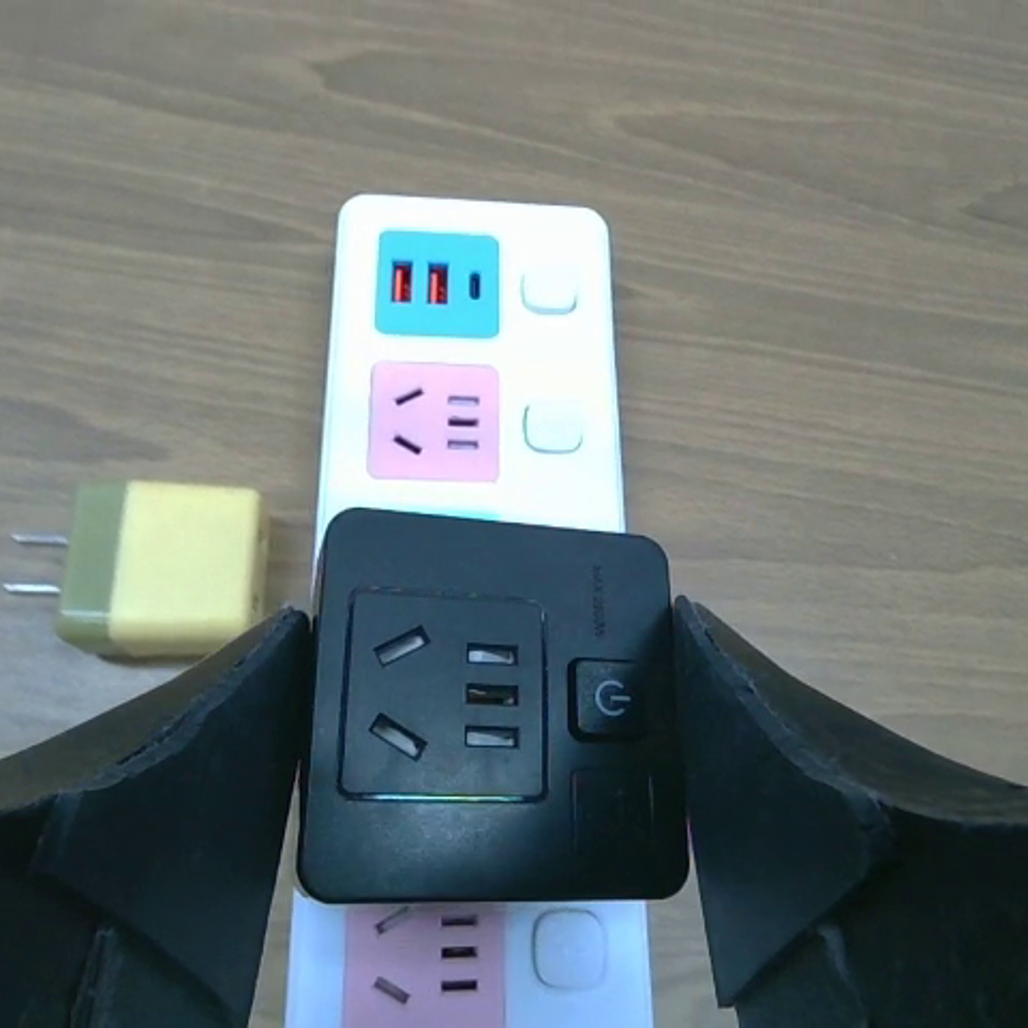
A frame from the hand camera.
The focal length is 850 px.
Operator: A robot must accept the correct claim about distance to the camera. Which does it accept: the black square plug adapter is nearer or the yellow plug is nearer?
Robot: the black square plug adapter is nearer
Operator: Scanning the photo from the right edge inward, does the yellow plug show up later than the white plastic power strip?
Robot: yes
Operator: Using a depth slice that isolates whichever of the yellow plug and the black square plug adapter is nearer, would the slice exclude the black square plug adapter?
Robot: no
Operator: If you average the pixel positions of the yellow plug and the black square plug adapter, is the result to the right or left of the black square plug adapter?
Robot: left
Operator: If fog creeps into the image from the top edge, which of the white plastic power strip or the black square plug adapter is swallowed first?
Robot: the white plastic power strip
